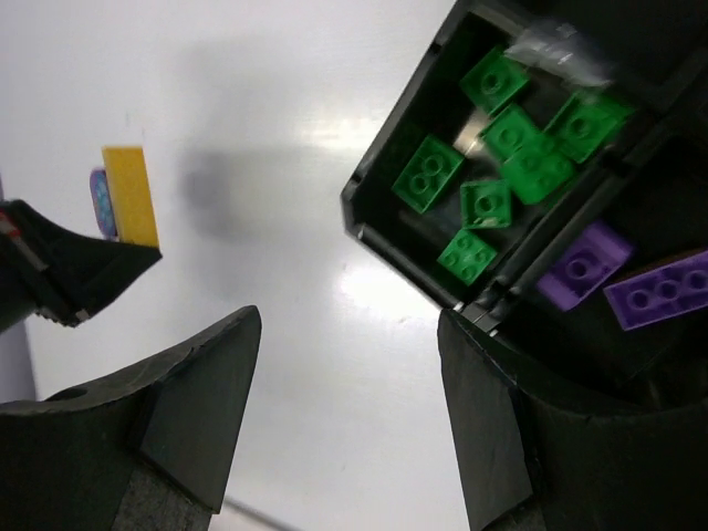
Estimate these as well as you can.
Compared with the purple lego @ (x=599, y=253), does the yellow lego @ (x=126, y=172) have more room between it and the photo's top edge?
no
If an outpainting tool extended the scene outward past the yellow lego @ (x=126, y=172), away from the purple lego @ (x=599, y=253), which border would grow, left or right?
left
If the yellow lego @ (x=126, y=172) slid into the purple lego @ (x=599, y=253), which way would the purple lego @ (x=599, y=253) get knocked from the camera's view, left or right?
right
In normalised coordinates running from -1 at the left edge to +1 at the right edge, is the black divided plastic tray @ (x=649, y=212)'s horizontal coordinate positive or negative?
positive
